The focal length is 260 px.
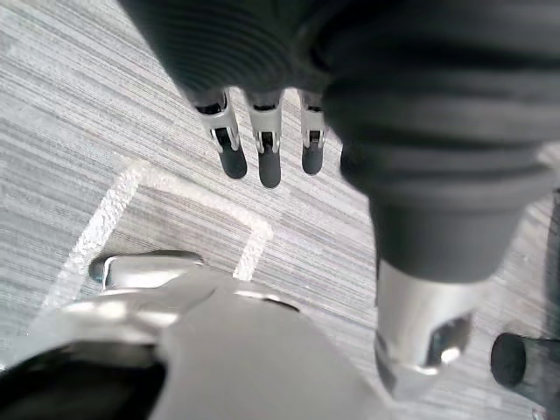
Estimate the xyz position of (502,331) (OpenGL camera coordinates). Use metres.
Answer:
(0.704, -0.378, -0.865)

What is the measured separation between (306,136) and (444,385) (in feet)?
2.98

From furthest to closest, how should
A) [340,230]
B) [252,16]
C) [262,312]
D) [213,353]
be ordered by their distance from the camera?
1. [340,230]
2. [262,312]
3. [213,353]
4. [252,16]

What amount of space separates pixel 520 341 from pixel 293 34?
1.16m

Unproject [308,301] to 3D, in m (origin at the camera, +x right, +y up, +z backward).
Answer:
(0.045, -0.192, -0.595)

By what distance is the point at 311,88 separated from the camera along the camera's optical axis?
0.08 m

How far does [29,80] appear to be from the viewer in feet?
1.42

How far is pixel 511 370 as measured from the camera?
2.700ft

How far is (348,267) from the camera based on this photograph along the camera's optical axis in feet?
2.12

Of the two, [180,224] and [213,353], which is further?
[180,224]

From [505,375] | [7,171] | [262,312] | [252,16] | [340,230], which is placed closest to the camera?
[252,16]

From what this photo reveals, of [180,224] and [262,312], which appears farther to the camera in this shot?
[180,224]

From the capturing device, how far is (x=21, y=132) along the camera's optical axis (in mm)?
424

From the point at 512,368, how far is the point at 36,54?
4.645ft

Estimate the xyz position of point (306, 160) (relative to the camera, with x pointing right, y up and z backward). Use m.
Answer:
(0.012, 0.037, -0.175)

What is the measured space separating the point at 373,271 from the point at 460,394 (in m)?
0.49

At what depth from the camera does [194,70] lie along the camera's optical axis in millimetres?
79

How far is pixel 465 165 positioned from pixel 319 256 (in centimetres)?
57.3

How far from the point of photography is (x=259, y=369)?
95 millimetres

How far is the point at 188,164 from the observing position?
1.689 ft

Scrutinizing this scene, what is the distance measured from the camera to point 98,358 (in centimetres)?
10.9

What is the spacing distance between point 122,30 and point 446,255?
65.6 centimetres

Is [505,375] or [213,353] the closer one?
[213,353]
